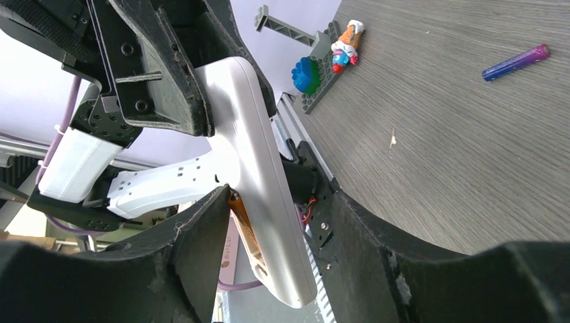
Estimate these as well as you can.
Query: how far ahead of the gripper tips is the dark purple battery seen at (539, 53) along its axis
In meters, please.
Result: 0.115 m
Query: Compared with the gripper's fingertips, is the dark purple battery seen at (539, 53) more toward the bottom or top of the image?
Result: Top
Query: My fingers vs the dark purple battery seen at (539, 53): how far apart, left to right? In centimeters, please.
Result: Right by 18.8 cm
